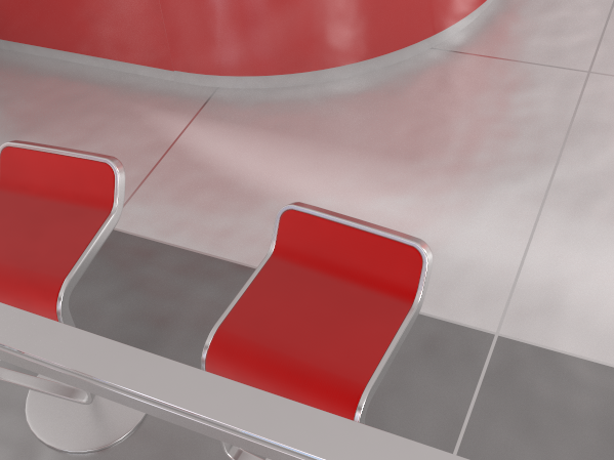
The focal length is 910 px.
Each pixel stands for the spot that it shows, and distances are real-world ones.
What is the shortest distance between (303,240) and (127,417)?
29.0 inches

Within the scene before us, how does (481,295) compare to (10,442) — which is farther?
(481,295)

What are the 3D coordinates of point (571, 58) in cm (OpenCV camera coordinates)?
(114, -74, 401)

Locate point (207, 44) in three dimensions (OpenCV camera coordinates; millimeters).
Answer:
(-428, -799, 3864)

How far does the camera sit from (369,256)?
7.08ft

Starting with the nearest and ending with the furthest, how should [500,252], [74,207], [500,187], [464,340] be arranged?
1. [74,207]
2. [464,340]
3. [500,252]
4. [500,187]

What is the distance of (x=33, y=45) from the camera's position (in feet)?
14.3

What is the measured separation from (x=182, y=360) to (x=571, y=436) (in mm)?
1206

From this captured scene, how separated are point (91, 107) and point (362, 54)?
1.24m

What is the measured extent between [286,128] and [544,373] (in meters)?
1.52

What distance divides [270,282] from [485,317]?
3.53 ft

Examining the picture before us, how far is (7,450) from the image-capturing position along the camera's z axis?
161cm

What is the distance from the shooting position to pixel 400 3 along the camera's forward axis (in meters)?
3.84

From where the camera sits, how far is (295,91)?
4.00 meters

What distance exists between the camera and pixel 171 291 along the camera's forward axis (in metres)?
3.21

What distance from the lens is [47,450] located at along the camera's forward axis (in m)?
1.60

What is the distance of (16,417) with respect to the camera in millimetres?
1654

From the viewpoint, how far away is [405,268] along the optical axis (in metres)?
2.13

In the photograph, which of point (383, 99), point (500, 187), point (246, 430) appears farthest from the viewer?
point (383, 99)

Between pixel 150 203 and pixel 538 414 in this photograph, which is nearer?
pixel 538 414

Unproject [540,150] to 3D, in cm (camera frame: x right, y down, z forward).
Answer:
(90, -31, 359)

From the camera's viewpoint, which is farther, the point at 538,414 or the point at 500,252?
the point at 500,252

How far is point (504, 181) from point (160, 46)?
1.60 metres
